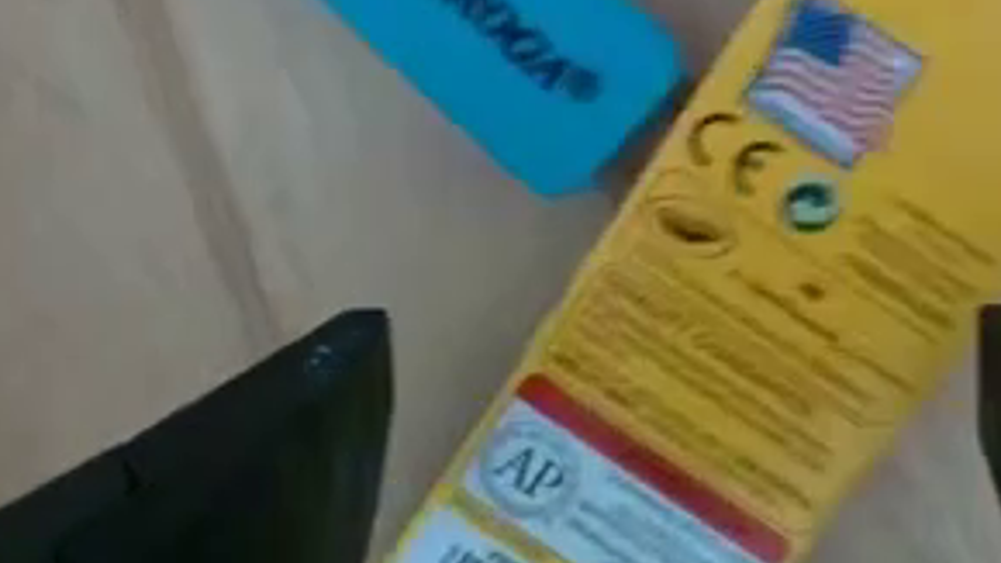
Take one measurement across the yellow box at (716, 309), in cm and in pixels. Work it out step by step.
True size ≈ 3.3 cm
Edge pixels: (604, 235), (895, 428)
Size in pixels = sqrt((895 - 604)^2 + (428 - 235)^2) = 349 px
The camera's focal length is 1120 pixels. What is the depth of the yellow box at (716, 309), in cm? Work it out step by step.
Depth = focal length * true size / size in pixels = 1120 * 3.3 / 349 = 10.6 cm
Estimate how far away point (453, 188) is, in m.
0.13
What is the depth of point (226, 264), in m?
0.13
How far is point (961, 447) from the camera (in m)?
0.12
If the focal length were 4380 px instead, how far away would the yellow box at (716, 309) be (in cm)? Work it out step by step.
Depth = focal length * true size / size in pixels = 4380 * 3.3 / 349 = 41.4 cm
